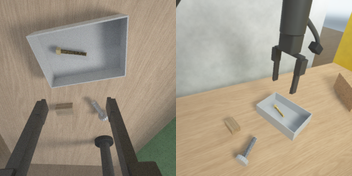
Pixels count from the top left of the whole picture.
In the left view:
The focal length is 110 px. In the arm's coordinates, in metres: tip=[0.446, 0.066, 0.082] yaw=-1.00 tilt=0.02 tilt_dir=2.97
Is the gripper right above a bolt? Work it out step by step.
Bolt: at (68, 52)
Spot straight below the gripper: (80, 58)
Error right in the picture ≈ -0.023 m
Error up in the picture ≈ 0.017 m
Picture right, in the arm's axes = (cos(yaw), sin(yaw)) = (cos(-1.00), sin(-1.00)) = (0.540, -0.841)
Picture up, in the arm's axes = (-sin(yaw), cos(yaw)) = (0.841, 0.540)
Move = error right × picture right + error up × picture up = -0.023 × (0.540, -0.841) + 0.017 × (0.841, 0.540) = (0.002, 0.029) m
Target = tip + move = (0.446, 0.066) + (0.002, 0.029) = (0.448, 0.095) m
Distance to move = √(0.002² + 0.029²) = 0.029 m
Lined up (within 0.02 m)? 0.029 ≥ 0.02, so no
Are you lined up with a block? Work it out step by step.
Block: at (64, 109)
Spot straight below the gripper: (80, 58)
Error right in the picture ≈ -0.056 m
Error up in the picture ≈ -0.163 m
Picture right, in the arm's axes = (cos(yaw), sin(yaw)) = (cos(-1.00), sin(-1.00)) = (0.540, -0.841)
Picture up, in the arm's axes = (-sin(yaw), cos(yaw)) = (0.841, 0.540)
Move = error right × picture right + error up × picture up = -0.056 × (0.540, -0.841) + (-0.163) × (0.841, 0.540) = (-0.167, -0.041) m
Target = tip + move = (0.446, 0.066) + (-0.167, -0.041) = (0.279, 0.025) m
Distance to move = √((-0.167)² + (-0.041)²) = 0.172 m
Lined up (within 0.02 m)? 0.172 ≥ 0.02, so no
